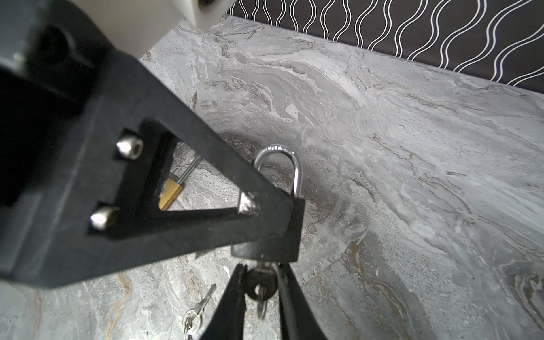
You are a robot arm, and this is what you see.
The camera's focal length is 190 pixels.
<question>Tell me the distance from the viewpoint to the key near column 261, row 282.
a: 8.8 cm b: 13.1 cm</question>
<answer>a</answer>
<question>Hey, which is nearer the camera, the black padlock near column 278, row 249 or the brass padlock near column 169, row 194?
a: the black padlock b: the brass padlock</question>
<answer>a</answer>
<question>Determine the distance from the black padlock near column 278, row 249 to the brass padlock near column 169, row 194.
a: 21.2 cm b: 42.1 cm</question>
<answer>a</answer>
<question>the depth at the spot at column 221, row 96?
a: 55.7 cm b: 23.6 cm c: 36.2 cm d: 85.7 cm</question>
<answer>c</answer>
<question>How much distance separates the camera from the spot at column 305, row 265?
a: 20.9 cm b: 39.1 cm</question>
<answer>a</answer>
